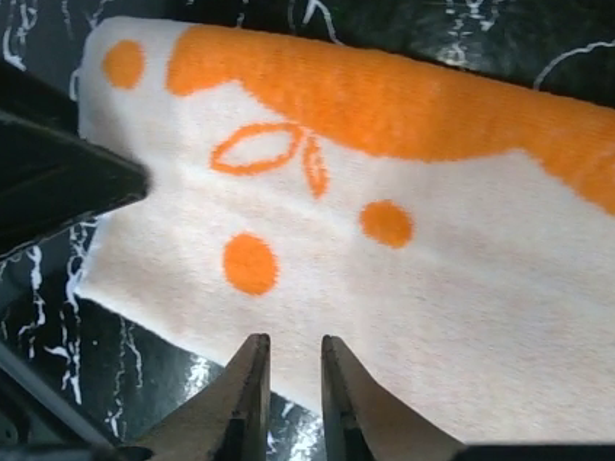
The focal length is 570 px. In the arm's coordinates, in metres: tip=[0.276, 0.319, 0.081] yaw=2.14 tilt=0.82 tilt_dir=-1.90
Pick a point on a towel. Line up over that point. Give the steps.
Towel: pixel (532, 261)
Going straight down, the gripper lands at: (387, 296)
Error right in the image: about 0.047 m
Error up in the image: about 0.018 m
Image right, in the arm's axes = (cos(yaw), sin(yaw)) = (cos(2.14), sin(2.14)) = (-0.539, 0.842)
Image up, in the arm's axes = (-sin(yaw), cos(yaw)) = (-0.842, -0.539)
Move = error right * image right + error up * image up = 0.047 * (-0.539, 0.842) + 0.018 * (-0.842, -0.539) = (-0.040, 0.030) m
New position = tip + move = (0.276, 0.319) + (-0.040, 0.030) = (0.236, 0.349) m
Length of the move = sqrt((-0.040)^2 + 0.030^2) = 0.050 m
Lined up to begin with (within 0.02 m)? 0.050 >= 0.02, so no
